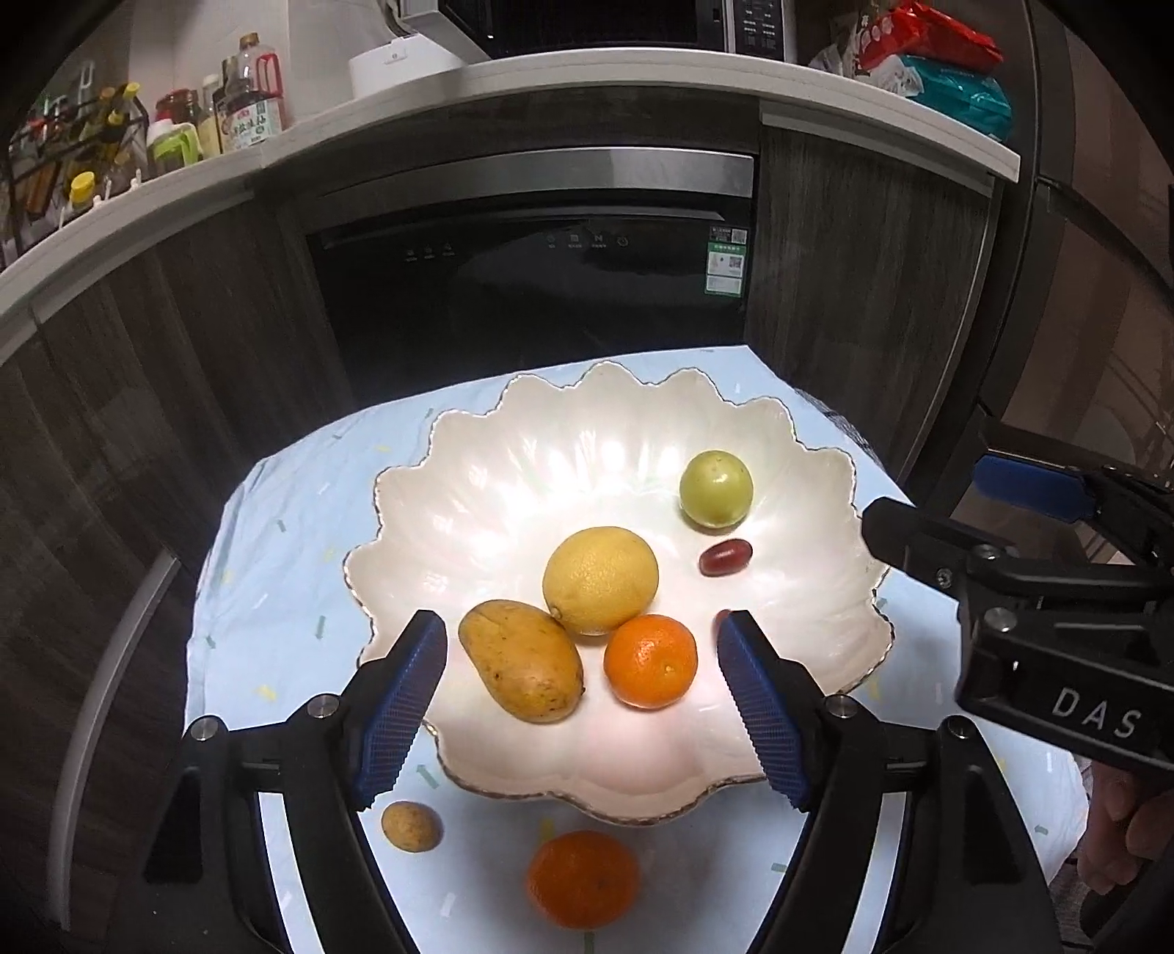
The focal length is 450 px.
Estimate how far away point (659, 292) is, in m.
0.49
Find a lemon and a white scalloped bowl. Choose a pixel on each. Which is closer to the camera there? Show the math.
Lemon: pixel (601, 577), depth ≈ 20.6 cm
White scalloped bowl: pixel (596, 452), depth ≈ 31.7 cm
Depths: 20.6 < 31.7
Closer to the camera: lemon
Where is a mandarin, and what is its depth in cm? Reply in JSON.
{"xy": [650, 657], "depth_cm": 19.3}
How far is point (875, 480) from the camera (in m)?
0.30
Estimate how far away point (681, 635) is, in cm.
20.3
